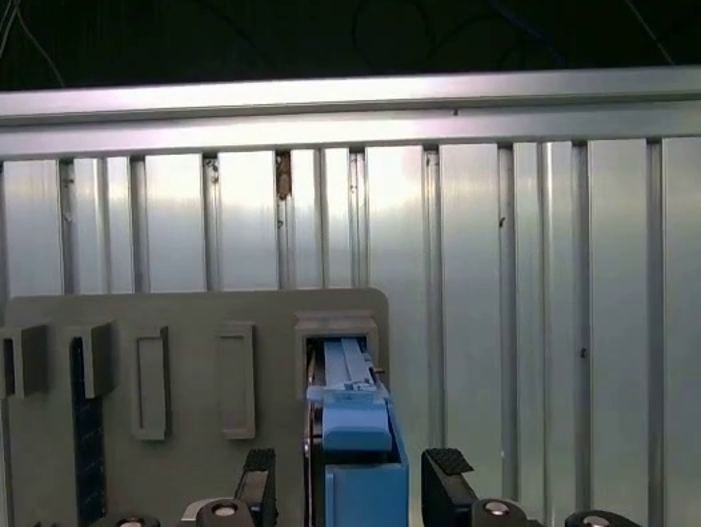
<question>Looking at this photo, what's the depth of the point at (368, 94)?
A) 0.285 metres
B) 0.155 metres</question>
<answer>A)</answer>
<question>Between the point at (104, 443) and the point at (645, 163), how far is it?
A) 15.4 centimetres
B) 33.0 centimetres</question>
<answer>B)</answer>
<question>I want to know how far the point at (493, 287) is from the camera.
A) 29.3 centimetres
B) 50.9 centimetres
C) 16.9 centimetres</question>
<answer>A)</answer>
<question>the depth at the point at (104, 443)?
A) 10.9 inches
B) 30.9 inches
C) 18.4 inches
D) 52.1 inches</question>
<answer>A)</answer>
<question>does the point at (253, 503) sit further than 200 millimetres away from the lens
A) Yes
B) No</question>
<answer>B)</answer>
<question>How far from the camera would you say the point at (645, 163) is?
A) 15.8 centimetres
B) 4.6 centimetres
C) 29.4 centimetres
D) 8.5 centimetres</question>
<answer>C)</answer>
